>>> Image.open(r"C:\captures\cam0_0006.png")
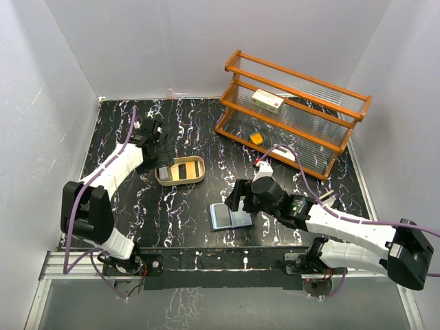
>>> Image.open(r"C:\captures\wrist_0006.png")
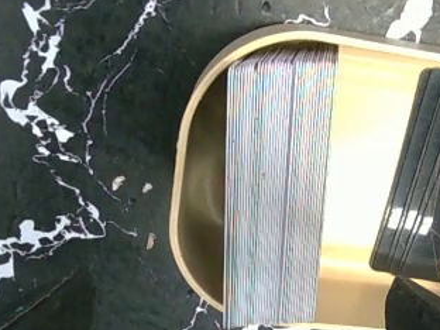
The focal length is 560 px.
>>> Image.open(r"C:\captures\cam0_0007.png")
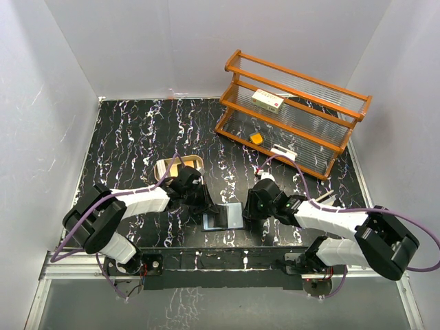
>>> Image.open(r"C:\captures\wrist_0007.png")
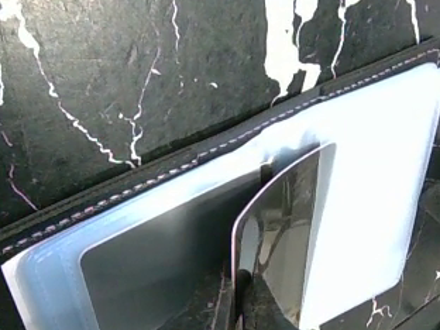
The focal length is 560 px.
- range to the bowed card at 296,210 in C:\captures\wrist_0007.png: 0.163 metres.
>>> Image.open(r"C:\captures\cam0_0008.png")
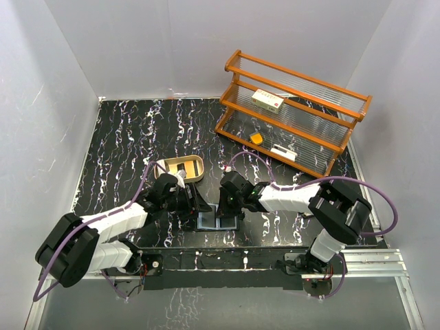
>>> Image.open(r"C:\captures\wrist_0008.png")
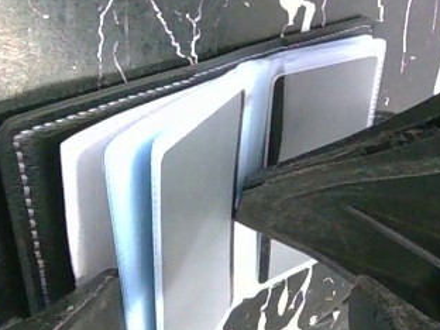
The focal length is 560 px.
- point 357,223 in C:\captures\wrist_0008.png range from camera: 0.170 metres.
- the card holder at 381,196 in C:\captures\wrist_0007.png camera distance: 0.191 metres.
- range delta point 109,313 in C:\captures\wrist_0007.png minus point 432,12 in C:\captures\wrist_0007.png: -0.041 metres.
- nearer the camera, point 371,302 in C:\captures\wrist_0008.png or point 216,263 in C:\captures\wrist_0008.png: Point 371,302 in C:\captures\wrist_0008.png.
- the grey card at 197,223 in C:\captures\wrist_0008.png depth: 0.163 metres.
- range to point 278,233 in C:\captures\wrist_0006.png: 0.165 metres.
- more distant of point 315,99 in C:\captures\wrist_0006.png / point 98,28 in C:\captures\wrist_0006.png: Point 98,28 in C:\captures\wrist_0006.png.
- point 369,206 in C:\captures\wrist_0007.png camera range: 0.189 metres.
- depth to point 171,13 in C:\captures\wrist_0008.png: 0.150 metres.
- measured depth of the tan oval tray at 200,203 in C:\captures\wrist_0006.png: 0.211 metres.
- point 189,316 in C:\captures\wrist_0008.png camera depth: 0.173 metres.
